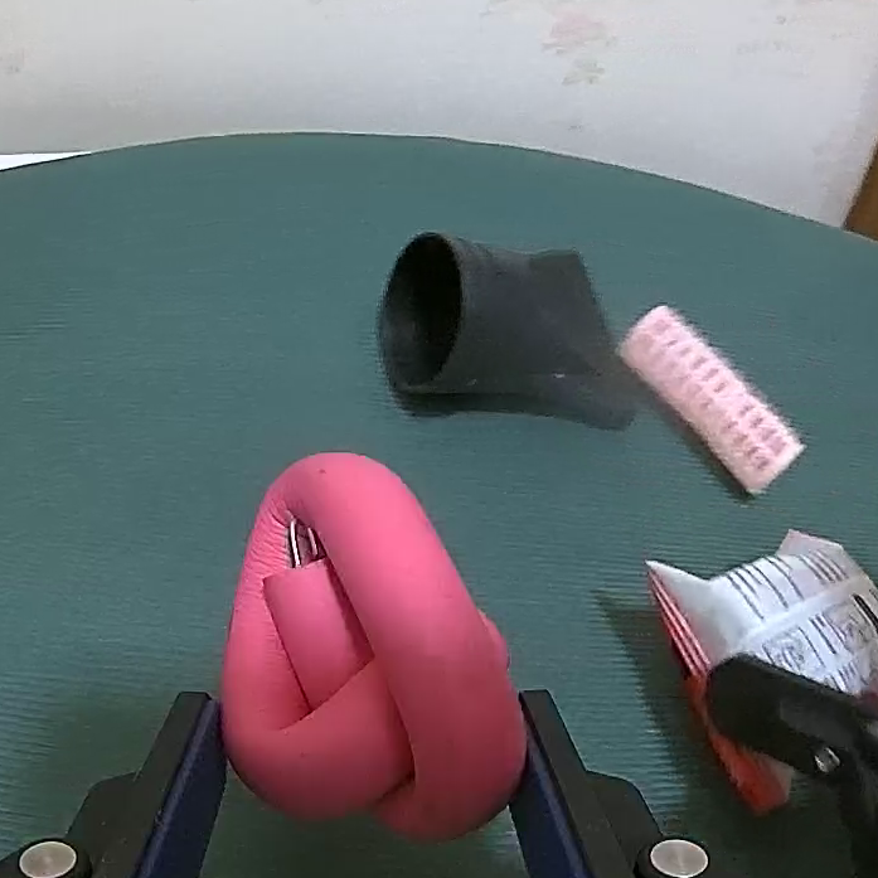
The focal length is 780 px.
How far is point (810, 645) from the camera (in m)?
0.16
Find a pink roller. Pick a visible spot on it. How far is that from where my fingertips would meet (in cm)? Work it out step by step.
Where the fingertips would meet: at (377, 708), depth: about 13.1 cm
Pink roller: at (368, 688), depth: about 10.8 cm
Ahead = object depth - fingertip depth = 10.8 - 13.1 = -2.3 cm
Right of the fingertips: about -0.1 cm
Down from the fingertips: about -0.9 cm
Straight-line distance = sqrt(ahead^2 + right^2 + down^2) = sqrt((-2.3)^2 + (-0.1)^2 + (-0.9)^2) = 2.5 cm
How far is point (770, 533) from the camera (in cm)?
24.2
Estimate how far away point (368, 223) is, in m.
0.29
